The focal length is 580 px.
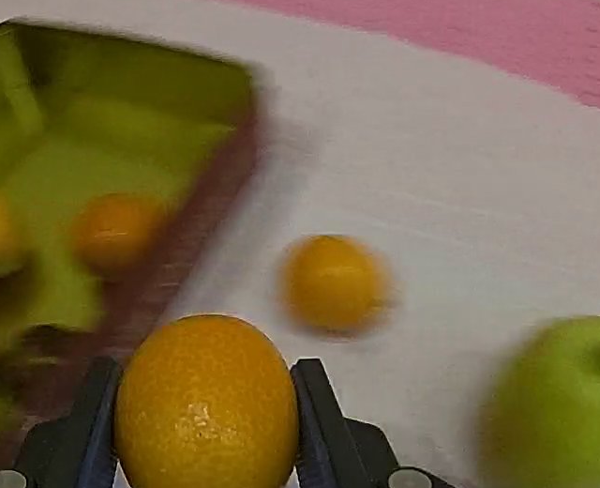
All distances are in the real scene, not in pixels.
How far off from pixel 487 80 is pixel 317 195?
0.467ft

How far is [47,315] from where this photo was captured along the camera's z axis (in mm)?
228

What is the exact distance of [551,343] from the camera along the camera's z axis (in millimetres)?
167

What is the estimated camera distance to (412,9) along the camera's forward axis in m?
0.371

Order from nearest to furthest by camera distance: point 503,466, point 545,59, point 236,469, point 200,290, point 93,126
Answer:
point 236,469 → point 503,466 → point 200,290 → point 93,126 → point 545,59

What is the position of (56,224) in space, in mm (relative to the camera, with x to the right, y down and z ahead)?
(-115, -9, 256)

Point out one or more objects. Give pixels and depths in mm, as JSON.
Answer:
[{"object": "green pear", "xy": [574, 407], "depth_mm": 152}, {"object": "gold tin", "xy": [58, 79], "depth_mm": 309}, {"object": "smaller orange", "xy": [335, 282], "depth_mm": 210}]

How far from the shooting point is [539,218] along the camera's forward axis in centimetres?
26.6

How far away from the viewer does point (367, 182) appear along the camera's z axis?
0.276m

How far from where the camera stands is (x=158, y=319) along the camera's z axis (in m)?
0.220

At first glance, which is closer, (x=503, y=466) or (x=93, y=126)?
(x=503, y=466)

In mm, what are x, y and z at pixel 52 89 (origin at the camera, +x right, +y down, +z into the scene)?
(-146, -93, 314)

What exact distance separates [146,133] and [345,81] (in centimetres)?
11.7

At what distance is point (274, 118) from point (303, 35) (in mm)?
83

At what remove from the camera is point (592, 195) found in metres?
0.276

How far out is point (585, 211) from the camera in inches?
10.61

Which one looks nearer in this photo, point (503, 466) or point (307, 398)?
point (307, 398)

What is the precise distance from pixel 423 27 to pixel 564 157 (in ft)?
0.431
